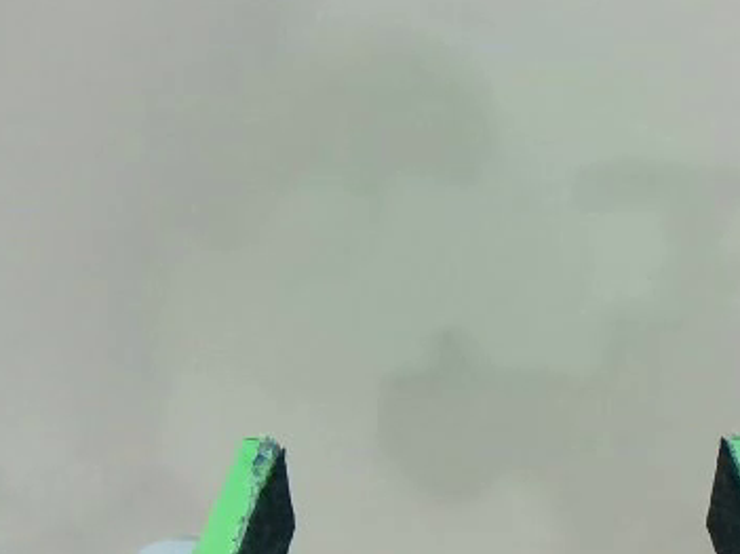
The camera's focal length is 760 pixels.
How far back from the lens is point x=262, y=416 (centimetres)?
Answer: Around 25.6 cm.
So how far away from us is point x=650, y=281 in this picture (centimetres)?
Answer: About 26.3 cm from the camera.
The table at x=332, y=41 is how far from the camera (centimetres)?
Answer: 26.7 cm from the camera.
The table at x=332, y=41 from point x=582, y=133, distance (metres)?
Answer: roughly 0.098 m
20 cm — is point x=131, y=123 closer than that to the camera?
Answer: No
